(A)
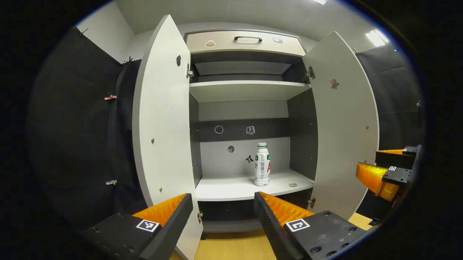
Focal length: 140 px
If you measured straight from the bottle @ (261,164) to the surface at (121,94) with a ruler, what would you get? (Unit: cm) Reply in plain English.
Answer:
approx 112.5 cm
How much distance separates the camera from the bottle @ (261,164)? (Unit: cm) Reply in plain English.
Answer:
Approximately 50.6 cm.
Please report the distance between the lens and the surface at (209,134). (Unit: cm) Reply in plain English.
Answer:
It's 69.3 cm away.
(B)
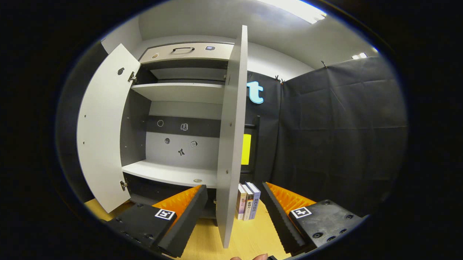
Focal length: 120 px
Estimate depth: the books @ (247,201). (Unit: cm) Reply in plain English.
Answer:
Depth: 54.3 cm.
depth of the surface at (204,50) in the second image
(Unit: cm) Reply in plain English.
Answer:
Roughly 44.7 cm from the viewpoint.
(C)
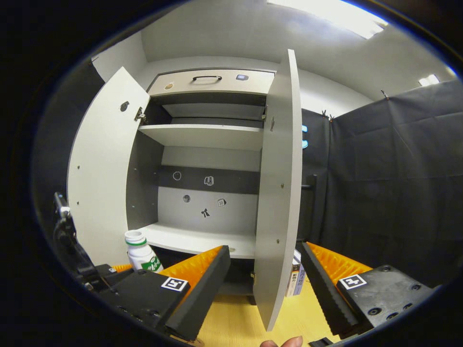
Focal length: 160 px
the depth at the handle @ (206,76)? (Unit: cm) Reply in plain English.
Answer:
50.0 cm from the camera.
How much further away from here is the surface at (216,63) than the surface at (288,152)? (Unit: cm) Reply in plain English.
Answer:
That's about 120.1 cm.
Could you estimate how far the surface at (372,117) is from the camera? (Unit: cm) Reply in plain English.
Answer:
66.7 cm or so.
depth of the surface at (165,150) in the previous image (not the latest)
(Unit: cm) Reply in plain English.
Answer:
The surface at (165,150) in the previous image (not the latest) sits about 65.3 cm away.
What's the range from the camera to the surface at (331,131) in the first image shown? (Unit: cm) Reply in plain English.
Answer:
The depth is 35.5 cm.
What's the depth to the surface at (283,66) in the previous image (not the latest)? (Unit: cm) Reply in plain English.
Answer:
That's 160.5 cm.
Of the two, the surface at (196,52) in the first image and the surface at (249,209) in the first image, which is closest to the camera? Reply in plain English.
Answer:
The surface at (196,52) in the first image is closer.
